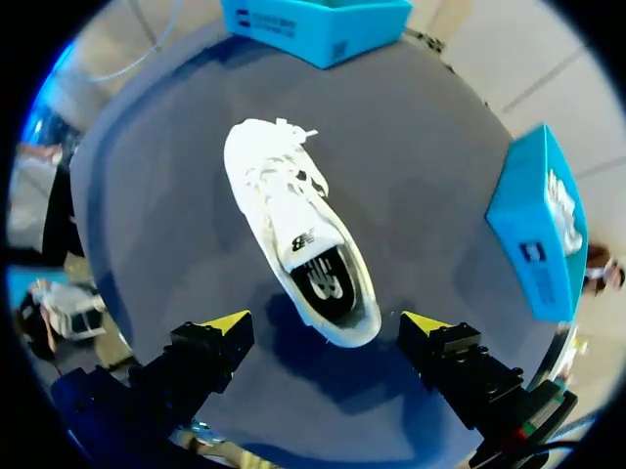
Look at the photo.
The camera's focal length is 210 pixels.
Of the insole and the white shoe, the shallower in depth is the white shoe.
A gripper closing on the white shoe needs an opening of about 70 mm.
